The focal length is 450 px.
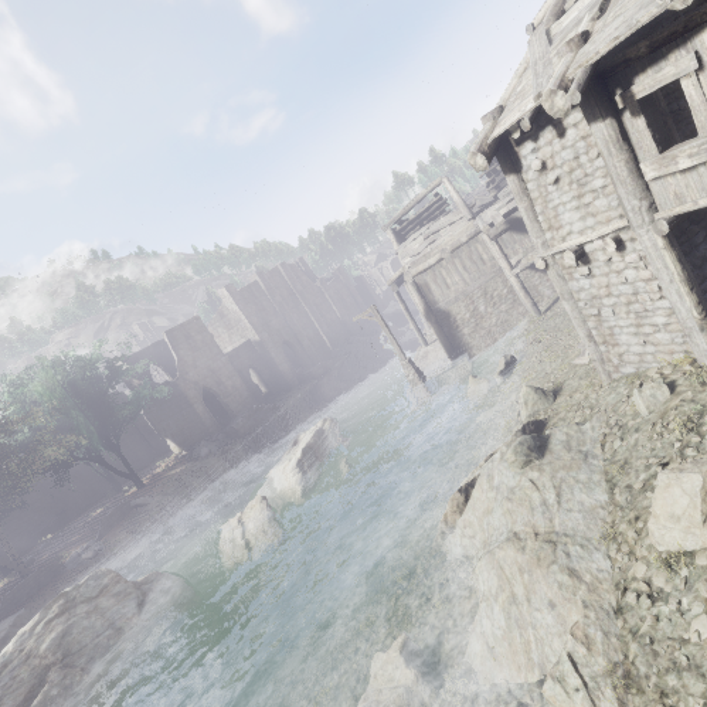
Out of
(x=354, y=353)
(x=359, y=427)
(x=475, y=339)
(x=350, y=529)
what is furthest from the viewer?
(x=354, y=353)

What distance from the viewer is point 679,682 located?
476cm

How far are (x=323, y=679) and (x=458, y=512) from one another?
4553mm

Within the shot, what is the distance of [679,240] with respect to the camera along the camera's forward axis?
307 inches

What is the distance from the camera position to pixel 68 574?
1086 inches

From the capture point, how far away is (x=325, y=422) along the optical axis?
27306 millimetres

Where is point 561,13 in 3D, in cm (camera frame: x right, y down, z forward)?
(490, -801, 979)

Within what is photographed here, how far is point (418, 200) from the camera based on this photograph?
1110 inches

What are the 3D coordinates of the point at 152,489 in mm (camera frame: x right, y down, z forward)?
(-14531, 9778, 35150)

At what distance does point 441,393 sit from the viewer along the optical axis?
2342 cm

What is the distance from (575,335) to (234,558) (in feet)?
53.8

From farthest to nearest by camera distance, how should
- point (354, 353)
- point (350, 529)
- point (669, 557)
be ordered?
point (354, 353) → point (350, 529) → point (669, 557)

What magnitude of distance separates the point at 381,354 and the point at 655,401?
3864 cm

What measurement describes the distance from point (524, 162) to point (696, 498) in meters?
7.23

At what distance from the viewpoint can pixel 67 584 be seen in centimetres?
2648

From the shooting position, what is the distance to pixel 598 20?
7052mm

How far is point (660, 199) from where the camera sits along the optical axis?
7.41m

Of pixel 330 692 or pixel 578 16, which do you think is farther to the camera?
pixel 330 692

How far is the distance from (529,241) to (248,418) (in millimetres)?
27942

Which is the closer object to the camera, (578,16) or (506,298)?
(578,16)

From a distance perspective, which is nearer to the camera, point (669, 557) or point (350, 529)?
point (669, 557)

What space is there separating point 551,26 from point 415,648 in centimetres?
1306

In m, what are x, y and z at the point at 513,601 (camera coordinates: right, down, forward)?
(2.58, 3.94, 7.35)
